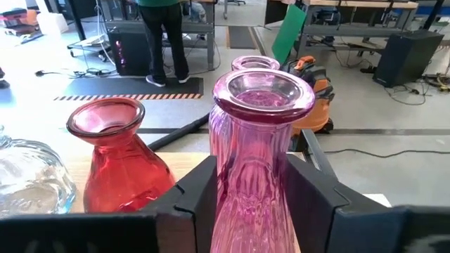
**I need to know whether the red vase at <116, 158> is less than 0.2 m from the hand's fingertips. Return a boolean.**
true

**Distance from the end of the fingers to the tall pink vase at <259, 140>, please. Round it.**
2 cm

